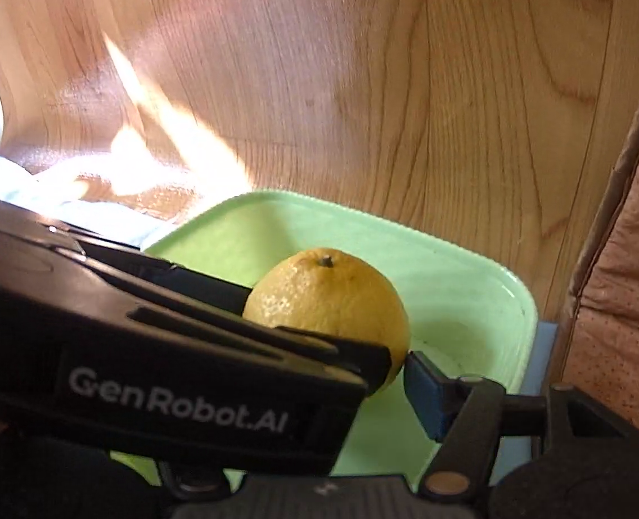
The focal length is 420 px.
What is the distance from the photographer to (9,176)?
1.219 feet

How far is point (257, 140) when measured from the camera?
28.0cm

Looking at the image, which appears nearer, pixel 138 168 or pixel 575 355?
pixel 575 355

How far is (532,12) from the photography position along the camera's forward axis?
0.146 metres

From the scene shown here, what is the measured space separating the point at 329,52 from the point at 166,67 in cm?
13.2

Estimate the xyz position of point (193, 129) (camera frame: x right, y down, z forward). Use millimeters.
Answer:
(-97, -100, 301)

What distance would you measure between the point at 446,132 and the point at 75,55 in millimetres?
335

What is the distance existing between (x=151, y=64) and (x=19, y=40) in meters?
0.241

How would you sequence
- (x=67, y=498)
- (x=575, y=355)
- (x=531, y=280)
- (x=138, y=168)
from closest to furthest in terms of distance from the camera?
(x=67, y=498) < (x=575, y=355) < (x=531, y=280) < (x=138, y=168)

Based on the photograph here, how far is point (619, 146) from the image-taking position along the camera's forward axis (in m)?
0.164

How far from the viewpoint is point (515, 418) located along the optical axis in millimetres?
79

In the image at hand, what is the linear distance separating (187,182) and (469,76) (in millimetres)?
232

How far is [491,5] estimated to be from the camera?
153 mm

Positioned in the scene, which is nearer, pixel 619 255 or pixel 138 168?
pixel 619 255

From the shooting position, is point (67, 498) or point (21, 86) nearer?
point (67, 498)

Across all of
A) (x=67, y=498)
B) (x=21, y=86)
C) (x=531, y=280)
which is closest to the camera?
(x=67, y=498)

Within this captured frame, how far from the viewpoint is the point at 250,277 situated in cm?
23.7

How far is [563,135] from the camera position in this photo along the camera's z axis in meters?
0.180

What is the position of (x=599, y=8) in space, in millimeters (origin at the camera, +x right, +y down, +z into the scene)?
(121, -110, 127)

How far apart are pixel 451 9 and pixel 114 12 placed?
0.805ft

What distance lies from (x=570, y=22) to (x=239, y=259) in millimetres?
208

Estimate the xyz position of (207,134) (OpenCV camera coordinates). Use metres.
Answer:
(-0.084, -0.094, 0.298)

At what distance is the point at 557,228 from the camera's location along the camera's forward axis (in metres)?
0.212
